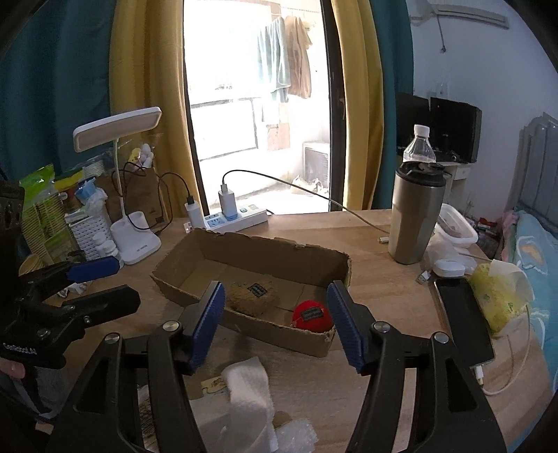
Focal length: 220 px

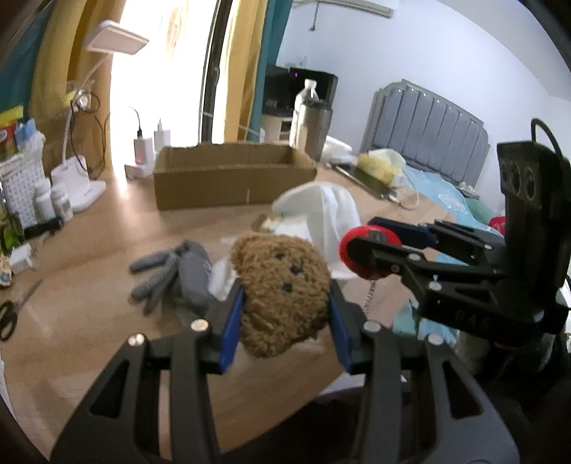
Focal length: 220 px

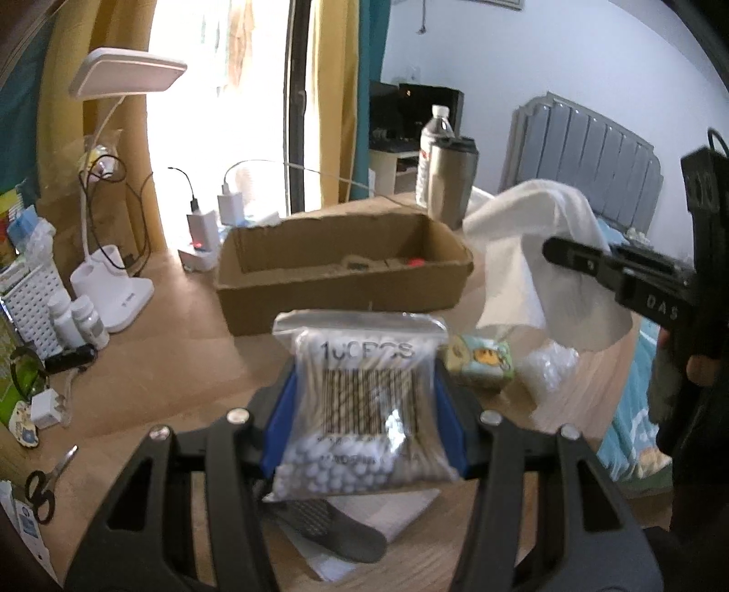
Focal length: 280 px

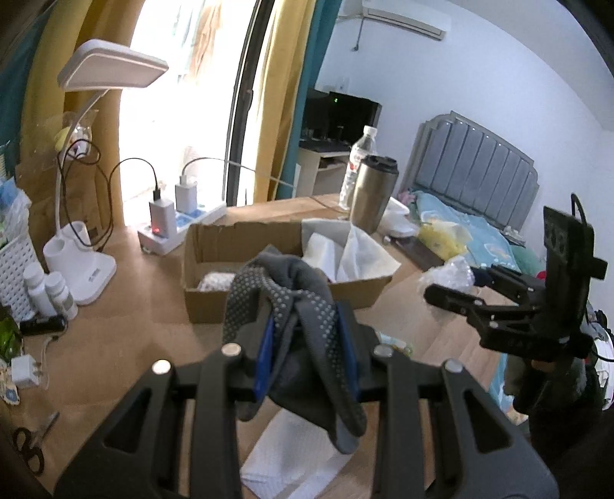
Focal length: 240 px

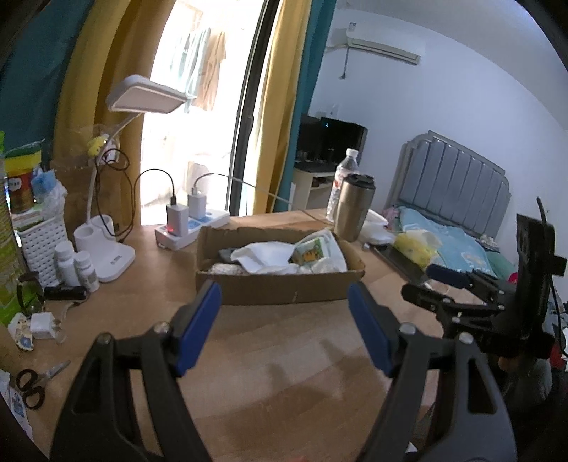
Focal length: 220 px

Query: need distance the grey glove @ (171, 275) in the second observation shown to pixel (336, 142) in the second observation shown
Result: 67.8 cm
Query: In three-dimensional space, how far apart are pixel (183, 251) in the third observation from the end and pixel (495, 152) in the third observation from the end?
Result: 221.0 cm
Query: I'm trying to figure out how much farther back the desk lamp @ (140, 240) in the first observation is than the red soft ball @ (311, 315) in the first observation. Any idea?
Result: 19.0 cm
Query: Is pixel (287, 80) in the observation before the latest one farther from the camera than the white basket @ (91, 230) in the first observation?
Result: Yes
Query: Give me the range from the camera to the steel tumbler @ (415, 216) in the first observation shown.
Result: 27.5 cm
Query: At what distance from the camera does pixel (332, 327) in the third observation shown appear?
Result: 12.4 cm
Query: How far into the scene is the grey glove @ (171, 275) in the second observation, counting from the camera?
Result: 18.6 cm
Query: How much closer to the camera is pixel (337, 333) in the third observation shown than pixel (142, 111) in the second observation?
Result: 121.6 cm
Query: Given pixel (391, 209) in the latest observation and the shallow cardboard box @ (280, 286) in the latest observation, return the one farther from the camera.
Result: Pixel (391, 209) in the latest observation
